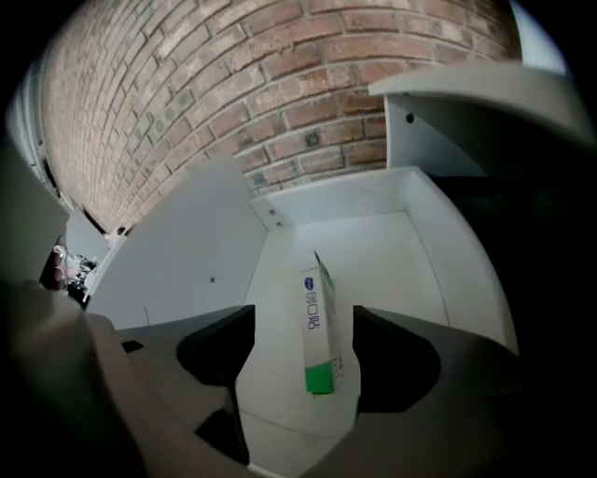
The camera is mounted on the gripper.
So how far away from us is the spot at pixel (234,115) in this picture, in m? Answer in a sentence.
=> It's roughly 0.257 metres from the lens.
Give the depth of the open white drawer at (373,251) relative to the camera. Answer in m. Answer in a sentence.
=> That's 0.200 metres.
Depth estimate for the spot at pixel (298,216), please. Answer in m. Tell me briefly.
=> 0.269 metres.
